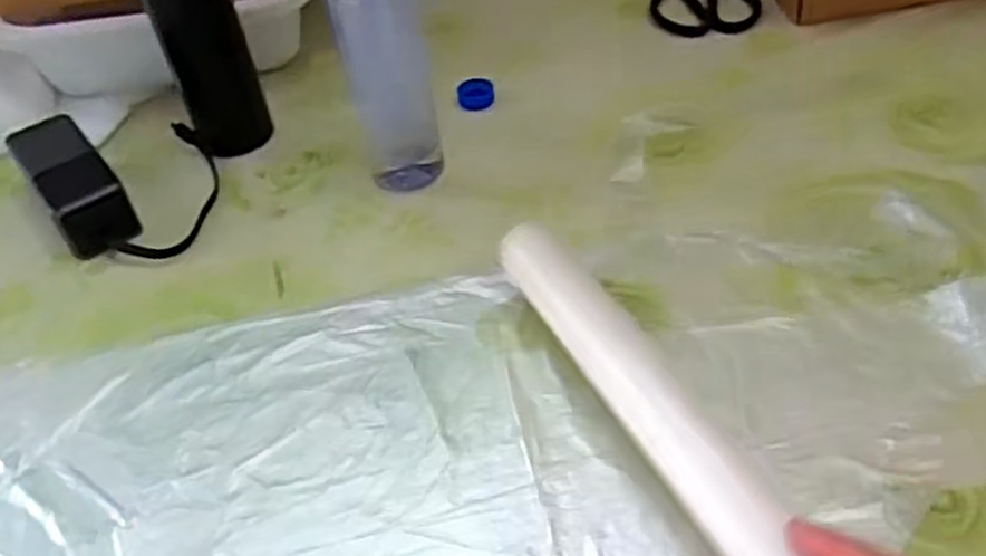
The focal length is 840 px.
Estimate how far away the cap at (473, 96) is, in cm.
72.4
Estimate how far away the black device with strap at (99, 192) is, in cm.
65.8
